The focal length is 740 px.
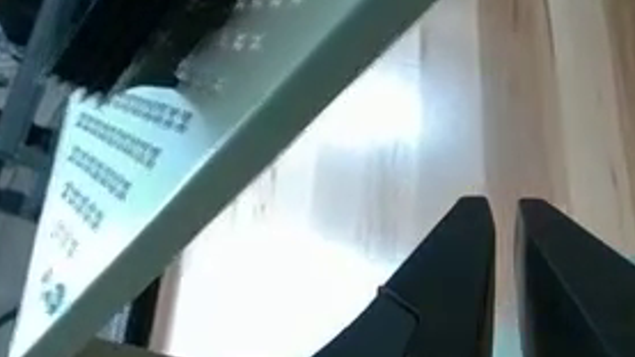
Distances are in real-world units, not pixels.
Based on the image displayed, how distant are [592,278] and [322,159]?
15.64 inches

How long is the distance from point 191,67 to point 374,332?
0.477ft

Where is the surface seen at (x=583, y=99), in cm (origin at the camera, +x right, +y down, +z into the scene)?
(11.4, -3.3, 30.4)

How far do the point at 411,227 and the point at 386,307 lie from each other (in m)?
0.304

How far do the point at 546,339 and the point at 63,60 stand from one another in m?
0.158

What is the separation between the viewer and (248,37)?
0.180 metres

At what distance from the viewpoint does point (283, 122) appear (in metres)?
0.162

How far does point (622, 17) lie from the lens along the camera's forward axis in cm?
30.2

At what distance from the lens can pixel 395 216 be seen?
0.389 metres

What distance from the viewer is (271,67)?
16.3cm

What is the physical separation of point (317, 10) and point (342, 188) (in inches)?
11.28

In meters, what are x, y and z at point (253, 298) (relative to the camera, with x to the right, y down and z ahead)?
(-0.037, 0.073, 0.480)

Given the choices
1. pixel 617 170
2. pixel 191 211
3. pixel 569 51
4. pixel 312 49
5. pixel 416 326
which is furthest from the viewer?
pixel 569 51

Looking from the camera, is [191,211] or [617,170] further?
[617,170]

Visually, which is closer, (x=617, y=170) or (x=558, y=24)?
(x=617, y=170)

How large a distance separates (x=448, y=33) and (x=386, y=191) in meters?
0.095

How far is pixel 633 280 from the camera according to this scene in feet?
0.246

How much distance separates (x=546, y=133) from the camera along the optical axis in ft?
1.039

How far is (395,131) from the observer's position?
16.35 inches

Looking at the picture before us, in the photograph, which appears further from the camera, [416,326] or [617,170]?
[617,170]

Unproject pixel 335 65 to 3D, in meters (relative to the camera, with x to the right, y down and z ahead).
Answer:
(0.004, -0.023, 0.151)

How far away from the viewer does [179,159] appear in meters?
0.185

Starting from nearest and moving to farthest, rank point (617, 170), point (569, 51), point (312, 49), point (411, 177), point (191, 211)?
point (312, 49) < point (191, 211) < point (617, 170) < point (569, 51) < point (411, 177)
